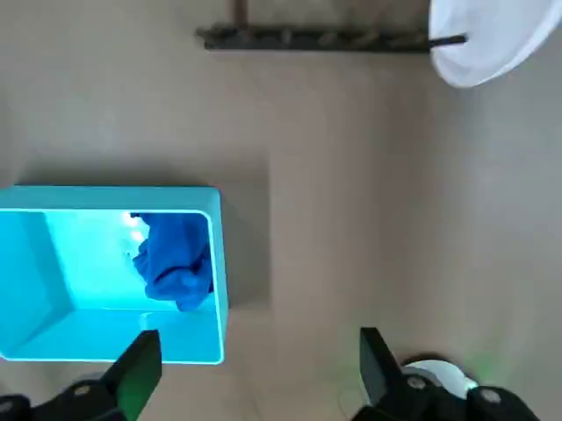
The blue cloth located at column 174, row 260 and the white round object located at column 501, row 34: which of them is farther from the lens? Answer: the blue cloth
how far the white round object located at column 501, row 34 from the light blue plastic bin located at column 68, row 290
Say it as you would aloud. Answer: sixty-six centimetres
